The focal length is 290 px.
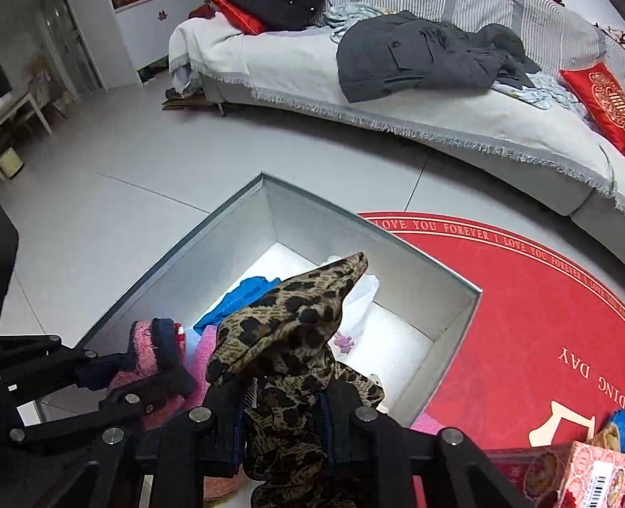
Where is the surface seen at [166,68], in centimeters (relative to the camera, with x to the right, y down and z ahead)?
(-149.2, -209.7, 238.9)

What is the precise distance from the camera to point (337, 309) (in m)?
0.098

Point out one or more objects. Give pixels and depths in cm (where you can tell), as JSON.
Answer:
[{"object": "patterned carton", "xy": [580, 488]}, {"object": "leopard-print scarf", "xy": [289, 322], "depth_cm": 8.9}, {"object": "round red rug", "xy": [548, 317]}]

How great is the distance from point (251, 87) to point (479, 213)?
39.54 inches

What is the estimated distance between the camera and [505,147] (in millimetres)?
711

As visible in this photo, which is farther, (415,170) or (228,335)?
(415,170)

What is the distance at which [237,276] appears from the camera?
28.6 cm

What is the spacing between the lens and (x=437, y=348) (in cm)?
20.3

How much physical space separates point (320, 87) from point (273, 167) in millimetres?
361

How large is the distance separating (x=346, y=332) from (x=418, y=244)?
0.507 ft

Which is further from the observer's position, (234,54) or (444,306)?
(234,54)

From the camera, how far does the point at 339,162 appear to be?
108.4 cm

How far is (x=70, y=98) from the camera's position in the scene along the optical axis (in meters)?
2.649

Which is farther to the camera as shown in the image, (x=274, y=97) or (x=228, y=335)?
(x=274, y=97)

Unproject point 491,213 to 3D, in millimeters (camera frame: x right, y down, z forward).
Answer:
(660, -164, 916)

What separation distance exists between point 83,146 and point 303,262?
7.171 ft

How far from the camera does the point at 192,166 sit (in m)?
1.133

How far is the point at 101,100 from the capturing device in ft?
7.346
